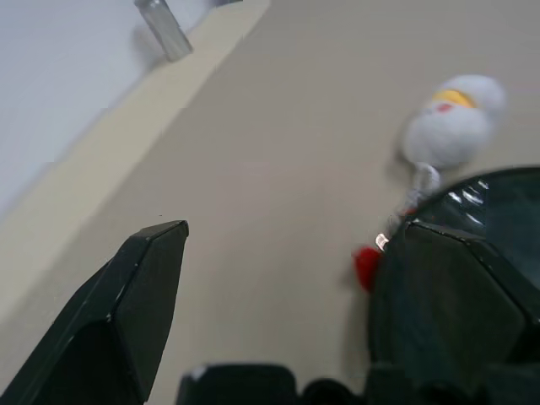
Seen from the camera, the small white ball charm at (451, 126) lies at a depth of 22 cm.
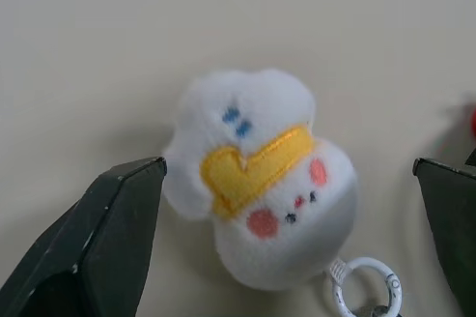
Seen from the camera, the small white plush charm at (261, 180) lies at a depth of 11 cm.
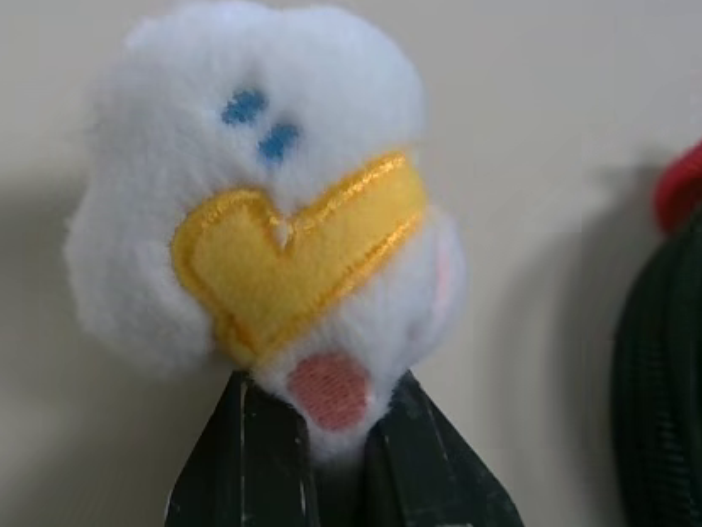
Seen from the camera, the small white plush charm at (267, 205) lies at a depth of 7 cm.
